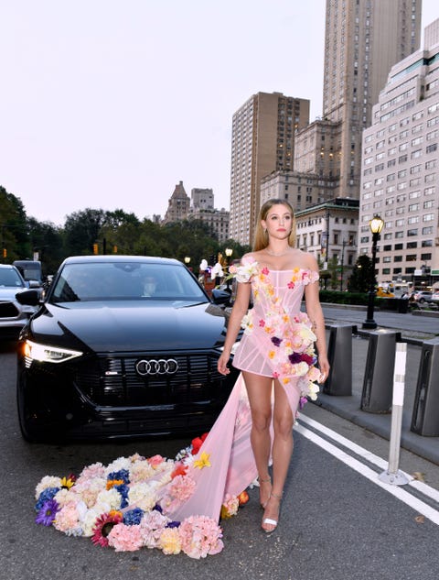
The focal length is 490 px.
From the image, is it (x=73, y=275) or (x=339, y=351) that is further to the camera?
(x=339, y=351)

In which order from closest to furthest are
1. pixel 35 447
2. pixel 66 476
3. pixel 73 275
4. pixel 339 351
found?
pixel 66 476 < pixel 35 447 < pixel 73 275 < pixel 339 351

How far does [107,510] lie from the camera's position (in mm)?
2900

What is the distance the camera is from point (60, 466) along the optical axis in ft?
12.5

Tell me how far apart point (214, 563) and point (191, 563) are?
0.39 feet

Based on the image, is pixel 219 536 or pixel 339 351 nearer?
pixel 219 536

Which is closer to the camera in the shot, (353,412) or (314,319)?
(314,319)

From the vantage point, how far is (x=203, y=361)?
11.9 feet

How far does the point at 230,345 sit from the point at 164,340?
0.78 meters

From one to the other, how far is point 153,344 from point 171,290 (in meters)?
1.79

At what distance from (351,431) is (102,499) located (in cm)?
288

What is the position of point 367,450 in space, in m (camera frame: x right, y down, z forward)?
(1.32, 1.43, 4.41)

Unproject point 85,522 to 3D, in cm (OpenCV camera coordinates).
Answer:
(-76, 131, 279)

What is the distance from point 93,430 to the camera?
3.35m

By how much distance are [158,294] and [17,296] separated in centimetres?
184

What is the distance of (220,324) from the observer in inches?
164

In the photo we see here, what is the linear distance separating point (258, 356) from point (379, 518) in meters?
1.33

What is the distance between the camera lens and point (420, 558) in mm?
2639

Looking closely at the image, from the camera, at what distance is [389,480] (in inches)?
144

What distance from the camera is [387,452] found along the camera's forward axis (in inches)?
172

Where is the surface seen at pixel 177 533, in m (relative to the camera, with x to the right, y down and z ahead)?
(-0.22, 1.31, 2.66)

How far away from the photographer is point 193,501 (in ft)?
9.48

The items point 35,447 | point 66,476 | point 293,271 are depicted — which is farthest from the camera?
point 35,447
